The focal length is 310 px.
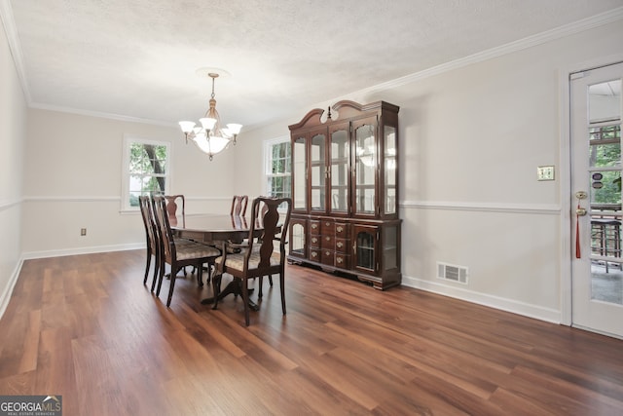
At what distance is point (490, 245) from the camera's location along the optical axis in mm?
3000

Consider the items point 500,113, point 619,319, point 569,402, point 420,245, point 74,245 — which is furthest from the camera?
point 74,245

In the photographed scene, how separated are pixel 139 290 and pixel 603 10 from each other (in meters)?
4.68

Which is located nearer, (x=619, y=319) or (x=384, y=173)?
(x=619, y=319)

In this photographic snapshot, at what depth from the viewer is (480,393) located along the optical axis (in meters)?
1.65

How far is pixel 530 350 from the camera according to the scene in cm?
212

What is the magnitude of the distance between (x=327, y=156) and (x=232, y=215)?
4.92 feet

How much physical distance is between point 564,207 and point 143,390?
3204mm

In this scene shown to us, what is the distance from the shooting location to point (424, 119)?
11.5 ft

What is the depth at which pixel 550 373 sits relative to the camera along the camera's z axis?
184cm

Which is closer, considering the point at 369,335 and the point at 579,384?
the point at 579,384

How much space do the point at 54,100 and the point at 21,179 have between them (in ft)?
4.14

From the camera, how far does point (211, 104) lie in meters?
3.56

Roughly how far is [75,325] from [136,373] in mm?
1039

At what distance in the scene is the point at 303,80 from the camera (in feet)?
12.4

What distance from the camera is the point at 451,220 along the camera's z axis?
10.8ft

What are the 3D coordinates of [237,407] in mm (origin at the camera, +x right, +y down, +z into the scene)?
(-358, 961, 1516)

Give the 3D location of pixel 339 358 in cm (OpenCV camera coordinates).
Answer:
(18, 95, 199)

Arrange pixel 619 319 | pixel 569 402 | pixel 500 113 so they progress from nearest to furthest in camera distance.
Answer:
1. pixel 569 402
2. pixel 619 319
3. pixel 500 113

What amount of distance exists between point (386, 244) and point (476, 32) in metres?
2.15

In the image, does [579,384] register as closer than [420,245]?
Yes

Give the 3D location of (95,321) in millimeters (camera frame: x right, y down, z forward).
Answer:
(-1712, 904, 2500)

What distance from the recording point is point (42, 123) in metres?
4.95
